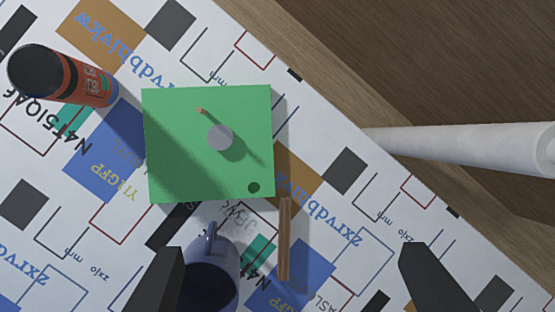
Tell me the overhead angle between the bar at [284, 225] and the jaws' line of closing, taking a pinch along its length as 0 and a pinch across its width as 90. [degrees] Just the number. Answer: 88
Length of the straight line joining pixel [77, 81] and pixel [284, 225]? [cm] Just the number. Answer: 31.0
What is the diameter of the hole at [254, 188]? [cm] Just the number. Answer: 1.8
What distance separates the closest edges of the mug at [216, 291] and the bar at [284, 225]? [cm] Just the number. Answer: 5.5
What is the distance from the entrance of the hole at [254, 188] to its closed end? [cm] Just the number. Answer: 1.5
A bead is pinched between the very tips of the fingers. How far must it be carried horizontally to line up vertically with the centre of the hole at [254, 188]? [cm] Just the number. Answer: 3.0
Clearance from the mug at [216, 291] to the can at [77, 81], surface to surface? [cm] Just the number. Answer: 21.0
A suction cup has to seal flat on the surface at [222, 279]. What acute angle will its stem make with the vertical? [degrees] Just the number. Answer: 0
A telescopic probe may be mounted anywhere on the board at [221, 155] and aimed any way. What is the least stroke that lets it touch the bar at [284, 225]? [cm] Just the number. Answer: 0.8
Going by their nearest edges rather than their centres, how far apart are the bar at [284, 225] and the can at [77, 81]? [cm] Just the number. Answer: 26.9
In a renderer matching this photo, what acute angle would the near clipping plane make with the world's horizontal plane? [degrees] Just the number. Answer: 6
